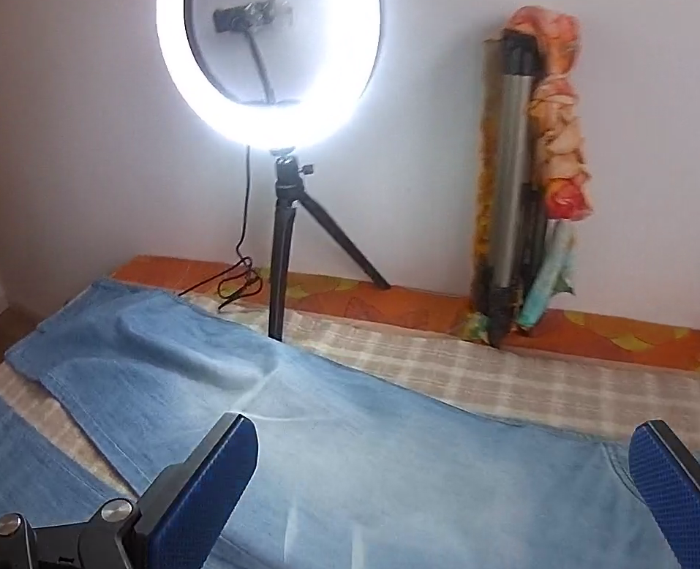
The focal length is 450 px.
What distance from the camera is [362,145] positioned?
464mm

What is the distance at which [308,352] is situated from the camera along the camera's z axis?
0.459 meters

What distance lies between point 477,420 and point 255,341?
0.249 metres

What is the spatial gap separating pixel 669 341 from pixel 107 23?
842mm

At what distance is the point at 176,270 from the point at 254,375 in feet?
1.025

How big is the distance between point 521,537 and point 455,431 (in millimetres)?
109

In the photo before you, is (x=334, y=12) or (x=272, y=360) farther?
(x=272, y=360)

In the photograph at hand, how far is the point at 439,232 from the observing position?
48.1cm

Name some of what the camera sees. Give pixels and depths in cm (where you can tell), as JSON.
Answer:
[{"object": "bed", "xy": [692, 401], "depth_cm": 31.6}, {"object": "ring light", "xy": [269, 20]}]

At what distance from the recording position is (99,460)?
0.362m

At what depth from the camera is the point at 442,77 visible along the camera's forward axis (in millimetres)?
389

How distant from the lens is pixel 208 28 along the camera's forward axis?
41.3 centimetres

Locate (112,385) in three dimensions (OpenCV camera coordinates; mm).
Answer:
(-274, 110, 452)

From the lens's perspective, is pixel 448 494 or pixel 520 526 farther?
pixel 448 494

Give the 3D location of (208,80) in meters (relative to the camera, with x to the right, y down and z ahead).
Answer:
(-0.152, -0.203, 0.411)

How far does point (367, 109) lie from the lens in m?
0.439

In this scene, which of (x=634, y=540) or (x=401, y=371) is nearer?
(x=634, y=540)

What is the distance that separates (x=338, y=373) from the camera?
1.401ft
